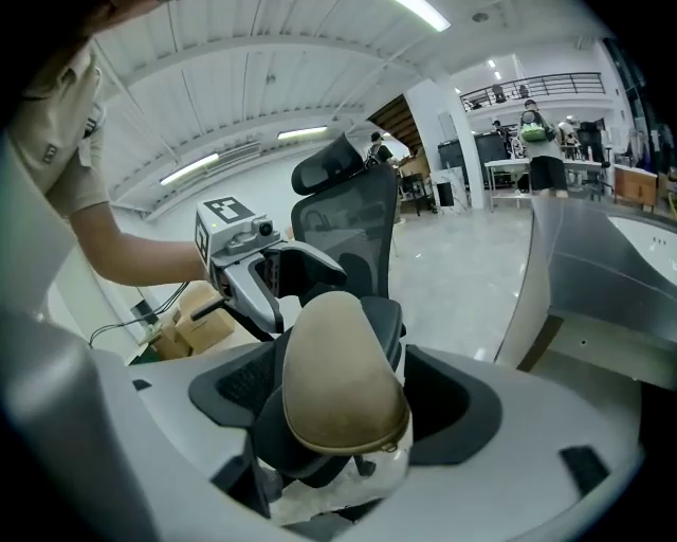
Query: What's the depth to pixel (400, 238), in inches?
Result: roughly 91.8 inches
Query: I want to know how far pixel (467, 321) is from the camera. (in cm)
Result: roughly 82.3 centimeters
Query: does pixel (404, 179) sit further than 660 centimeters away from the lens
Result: no
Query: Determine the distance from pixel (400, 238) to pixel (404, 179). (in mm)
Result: roughly 1659 millimeters
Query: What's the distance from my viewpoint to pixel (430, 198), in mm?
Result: roughly 3076 millimeters
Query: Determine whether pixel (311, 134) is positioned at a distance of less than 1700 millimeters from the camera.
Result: no
